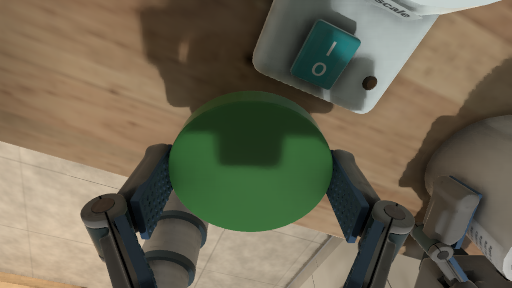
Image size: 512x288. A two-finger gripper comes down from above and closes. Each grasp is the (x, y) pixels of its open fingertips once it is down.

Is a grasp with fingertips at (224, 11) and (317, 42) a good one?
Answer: No

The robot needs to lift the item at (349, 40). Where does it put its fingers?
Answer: [[279, 36], [360, 72]]

